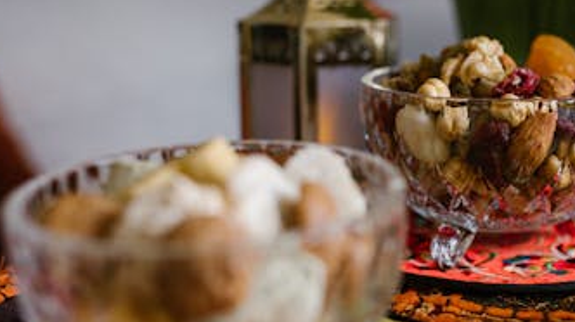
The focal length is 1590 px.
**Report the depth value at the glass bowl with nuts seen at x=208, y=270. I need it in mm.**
~435mm

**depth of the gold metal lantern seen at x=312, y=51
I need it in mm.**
~691mm

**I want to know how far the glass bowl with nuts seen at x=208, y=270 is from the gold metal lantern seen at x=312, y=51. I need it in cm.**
~26.9cm

